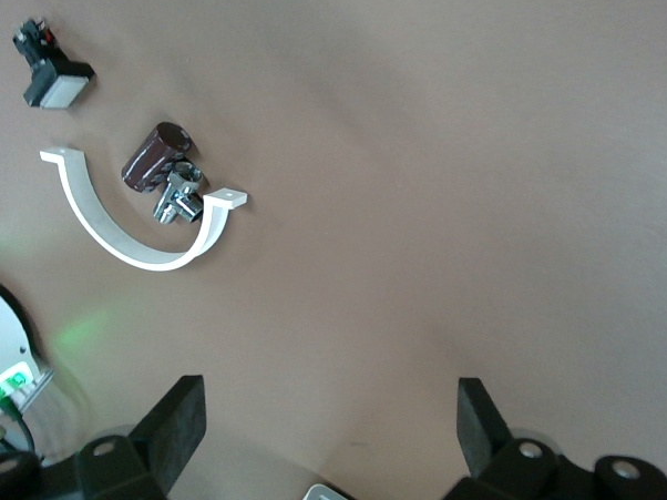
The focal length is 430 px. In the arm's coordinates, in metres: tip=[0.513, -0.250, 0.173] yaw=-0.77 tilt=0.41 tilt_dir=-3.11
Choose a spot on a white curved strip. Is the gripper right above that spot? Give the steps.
White curved strip: at (70, 161)
Spot straight below the gripper: (412, 236)
Offset right in the picture ≈ -0.305 m
Offset up in the picture ≈ 0.048 m
Picture right, in the arm's axes = (cos(yaw), sin(yaw)) = (cos(-0.77), sin(-0.77)) = (0.718, -0.696)
Picture up, in the arm's axes = (-sin(yaw), cos(yaw)) = (0.696, 0.718)
Move = offset right * picture right + offset up * picture up = -0.305 * (0.718, -0.696) + 0.048 * (0.696, 0.718) = (-0.186, 0.247) m
Goal = tip + move = (0.513, -0.250) + (-0.186, 0.247) = (0.327, -0.003) m
Distance to move = sqrt((-0.186)^2 + 0.247^2) = 0.309 m
Lined up (within 0.02 m)? 0.309 >= 0.02, so no
